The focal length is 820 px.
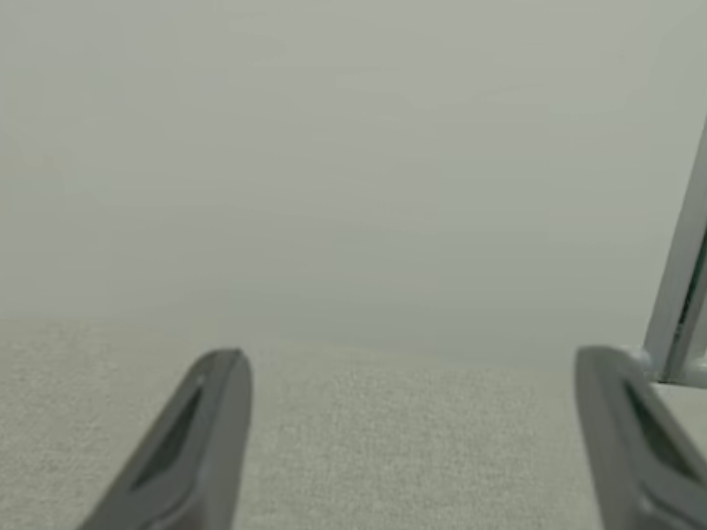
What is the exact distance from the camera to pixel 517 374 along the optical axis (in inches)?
17.82

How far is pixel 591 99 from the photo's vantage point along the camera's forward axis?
711mm

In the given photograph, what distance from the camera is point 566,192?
0.741 meters

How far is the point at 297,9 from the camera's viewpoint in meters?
0.712

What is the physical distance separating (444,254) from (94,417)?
45.3cm

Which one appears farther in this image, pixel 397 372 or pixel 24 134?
pixel 24 134

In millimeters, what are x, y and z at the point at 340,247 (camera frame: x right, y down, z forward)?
(-10, -16, 779)

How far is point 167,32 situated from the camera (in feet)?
2.396

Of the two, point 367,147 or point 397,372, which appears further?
point 367,147

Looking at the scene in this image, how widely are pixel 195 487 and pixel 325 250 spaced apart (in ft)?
2.303

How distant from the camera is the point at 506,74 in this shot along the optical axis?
0.712 m

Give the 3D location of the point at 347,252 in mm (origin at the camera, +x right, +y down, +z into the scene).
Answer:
(-3, -11, 781)

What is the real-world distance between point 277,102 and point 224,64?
5.5 cm

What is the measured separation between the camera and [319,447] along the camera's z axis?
358mm

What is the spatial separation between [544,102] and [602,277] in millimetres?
177

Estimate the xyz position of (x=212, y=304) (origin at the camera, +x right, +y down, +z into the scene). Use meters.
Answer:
(-0.135, 0.039, 0.813)

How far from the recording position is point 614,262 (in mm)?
759

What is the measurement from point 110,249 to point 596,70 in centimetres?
47.8

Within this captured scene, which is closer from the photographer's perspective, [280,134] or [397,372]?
[397,372]

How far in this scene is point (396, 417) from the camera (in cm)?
39.1

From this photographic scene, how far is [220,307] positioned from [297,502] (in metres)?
0.508
